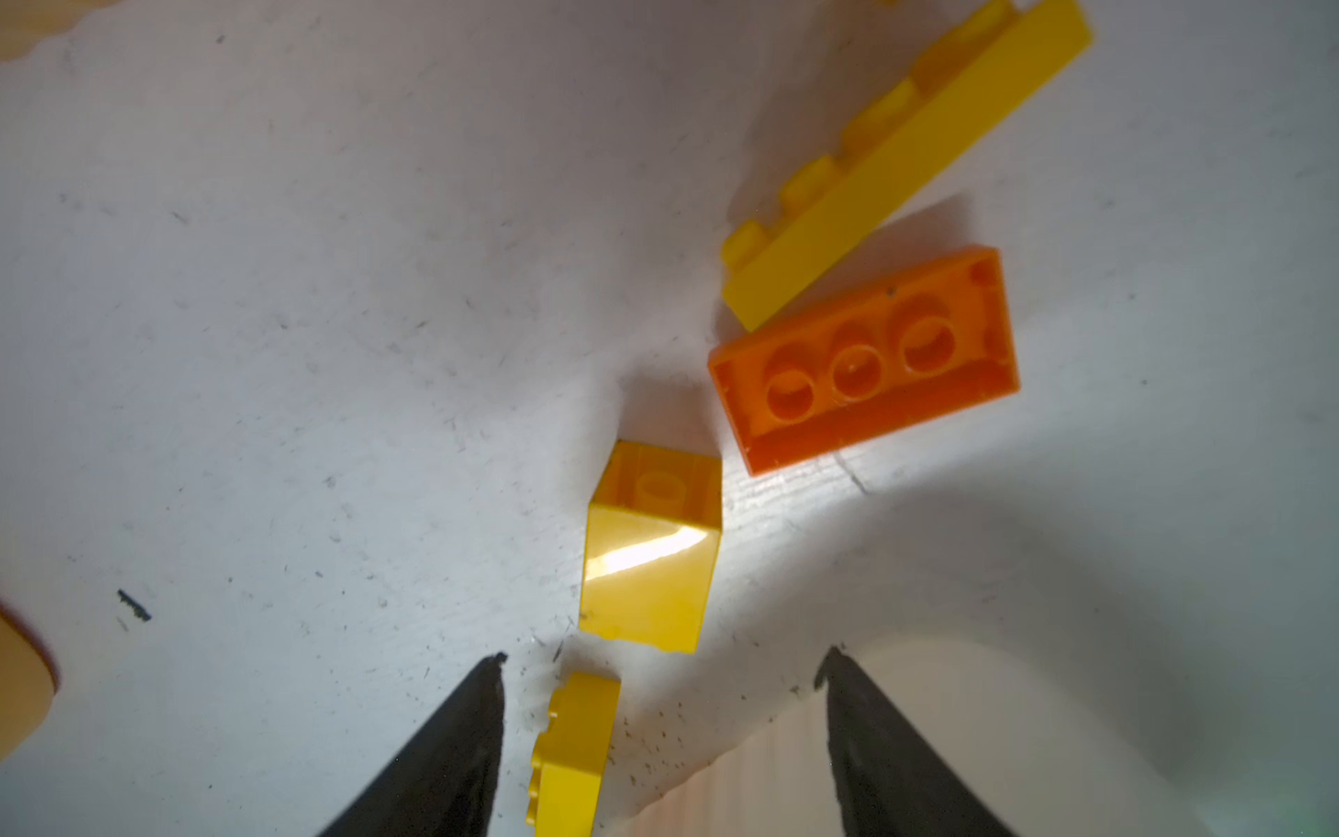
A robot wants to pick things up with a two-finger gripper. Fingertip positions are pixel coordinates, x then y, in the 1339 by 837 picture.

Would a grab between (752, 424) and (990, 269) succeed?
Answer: No

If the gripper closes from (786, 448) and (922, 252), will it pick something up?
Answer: No

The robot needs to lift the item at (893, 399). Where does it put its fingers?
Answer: [[815, 246], [876, 456]]

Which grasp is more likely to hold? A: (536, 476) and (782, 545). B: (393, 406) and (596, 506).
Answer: A

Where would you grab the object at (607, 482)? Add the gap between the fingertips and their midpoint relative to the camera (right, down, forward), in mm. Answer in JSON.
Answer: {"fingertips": [[566, 505], [750, 542]], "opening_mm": 55, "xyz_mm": [-3, 31, 137]}

